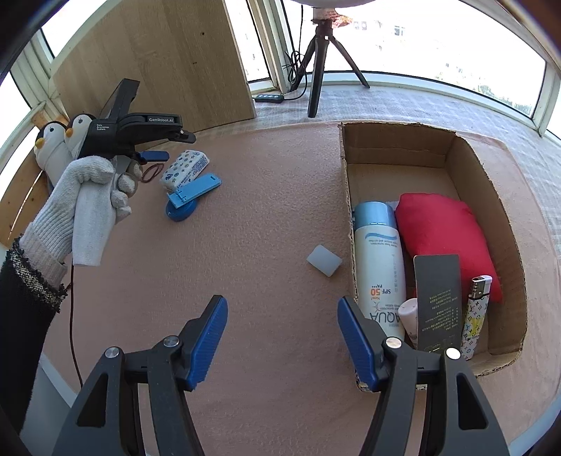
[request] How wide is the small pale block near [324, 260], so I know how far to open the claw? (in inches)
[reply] Probably around 1.2 in.
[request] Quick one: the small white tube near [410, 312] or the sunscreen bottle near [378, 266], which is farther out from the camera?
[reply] The sunscreen bottle, it's more distant.
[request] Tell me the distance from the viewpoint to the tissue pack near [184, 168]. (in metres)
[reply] Depth: 0.297 m.
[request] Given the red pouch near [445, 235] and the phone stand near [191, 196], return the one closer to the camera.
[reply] The red pouch is the nearer one.
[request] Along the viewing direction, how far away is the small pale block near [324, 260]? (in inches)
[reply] It's roughly 8.2 in from the lens.
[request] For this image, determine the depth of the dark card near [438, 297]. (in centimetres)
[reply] Roughly 12.7 cm from the viewpoint.
